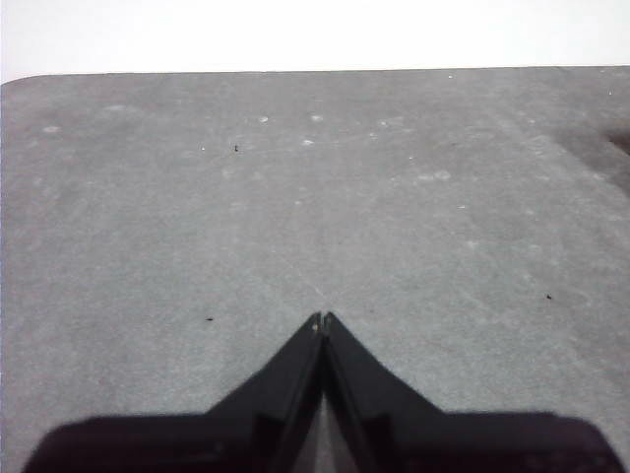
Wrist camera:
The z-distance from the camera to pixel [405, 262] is 33 cm.
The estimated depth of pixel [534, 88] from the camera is 65 cm.
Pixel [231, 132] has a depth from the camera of 52 cm.
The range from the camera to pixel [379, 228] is 36 cm.
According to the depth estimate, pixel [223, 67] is 70 cm from the camera.
